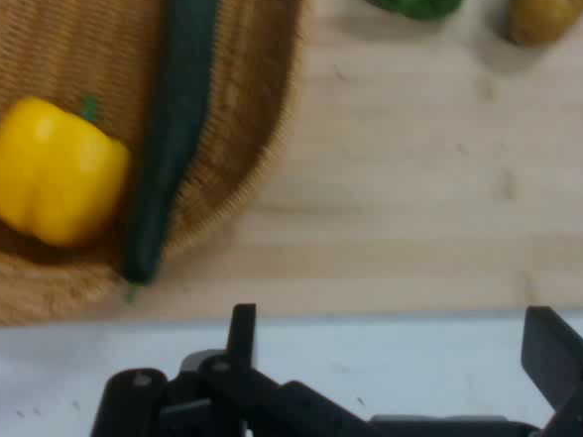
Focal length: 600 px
Range to point (110, 51)?
[1] 16.4 inches
[2] 4.1 inches
[3] 8.2 inches
-> [1]
Is point (69, 28) more distant from the camera than 7.3 inches?
[1] Yes
[2] No
-> [1]
Camera-to-point (167, 161) range?
[1] 13.8 inches
[2] 21.1 inches
-> [1]
Point (125, 122): less than 30 inches from camera?
[1] No
[2] Yes
-> [2]
Is distance camera to point (565, 289) smaller than 20 inches?
[1] Yes
[2] No
-> [1]
